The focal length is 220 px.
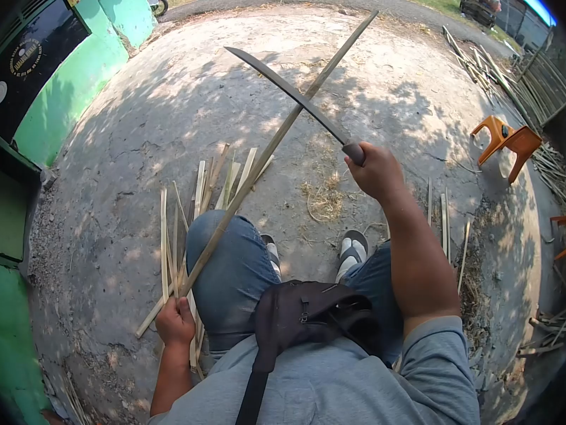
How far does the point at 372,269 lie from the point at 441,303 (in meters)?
0.177

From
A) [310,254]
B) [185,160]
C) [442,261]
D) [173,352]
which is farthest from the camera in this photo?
[185,160]

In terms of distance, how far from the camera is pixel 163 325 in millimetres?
350

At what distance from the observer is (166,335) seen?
1.131 feet

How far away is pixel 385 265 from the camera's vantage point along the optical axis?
396 millimetres

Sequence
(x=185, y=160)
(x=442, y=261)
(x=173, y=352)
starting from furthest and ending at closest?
(x=185, y=160), (x=173, y=352), (x=442, y=261)

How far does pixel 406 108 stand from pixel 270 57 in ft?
3.036

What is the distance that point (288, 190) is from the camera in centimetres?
86.3

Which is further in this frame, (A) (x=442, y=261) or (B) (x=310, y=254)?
(B) (x=310, y=254)

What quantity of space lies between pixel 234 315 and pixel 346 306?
0.707 feet

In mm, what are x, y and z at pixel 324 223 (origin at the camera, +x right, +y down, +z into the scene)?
(155, 41, 813)

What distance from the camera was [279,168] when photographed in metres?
0.909

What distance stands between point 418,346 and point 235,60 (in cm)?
168.5

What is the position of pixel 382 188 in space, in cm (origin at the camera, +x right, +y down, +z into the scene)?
(16.8, -4.0, 33.9)

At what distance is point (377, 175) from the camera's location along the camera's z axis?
0.343 m

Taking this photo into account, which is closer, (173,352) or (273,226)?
(173,352)

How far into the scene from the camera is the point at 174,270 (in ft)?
2.371

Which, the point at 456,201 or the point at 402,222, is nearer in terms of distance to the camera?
the point at 402,222

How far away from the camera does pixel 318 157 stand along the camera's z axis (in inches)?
36.14

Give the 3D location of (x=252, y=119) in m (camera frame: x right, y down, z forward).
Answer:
(-0.151, -0.455, 0.992)

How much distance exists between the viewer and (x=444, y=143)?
0.899m

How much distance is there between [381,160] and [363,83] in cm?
105.9

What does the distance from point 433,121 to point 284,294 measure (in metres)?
1.235
